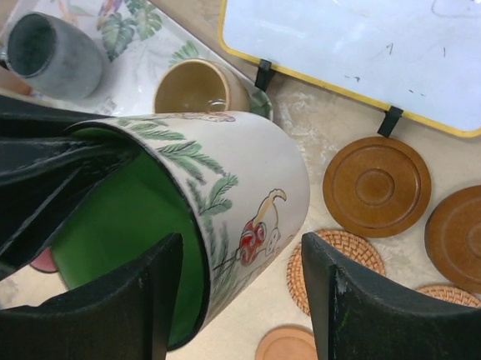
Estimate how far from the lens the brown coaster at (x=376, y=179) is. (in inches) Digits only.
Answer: 13.9
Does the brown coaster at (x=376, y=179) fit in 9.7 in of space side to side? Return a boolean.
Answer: True
